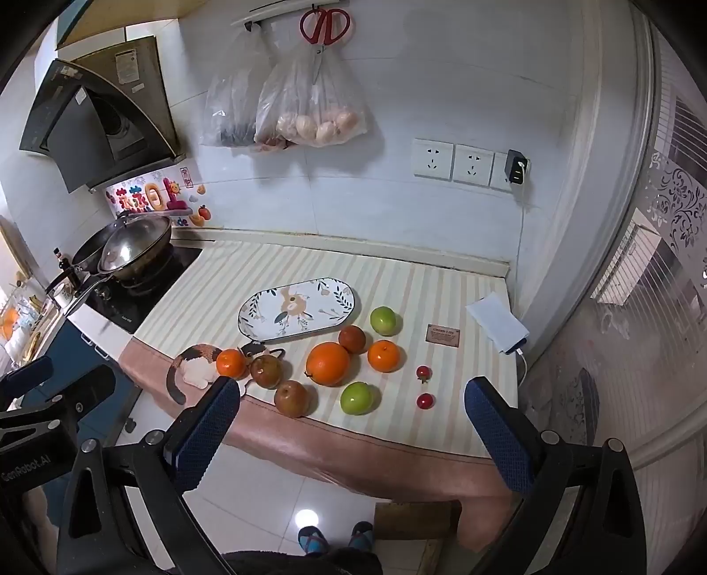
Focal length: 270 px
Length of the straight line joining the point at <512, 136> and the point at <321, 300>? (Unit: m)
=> 0.590 m
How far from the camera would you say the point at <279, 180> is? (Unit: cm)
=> 69.0 cm
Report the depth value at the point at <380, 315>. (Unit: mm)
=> 571 mm
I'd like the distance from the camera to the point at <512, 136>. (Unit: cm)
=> 43.0 cm
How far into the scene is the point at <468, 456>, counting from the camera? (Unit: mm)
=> 394 mm
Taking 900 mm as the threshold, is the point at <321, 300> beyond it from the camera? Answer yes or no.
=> No
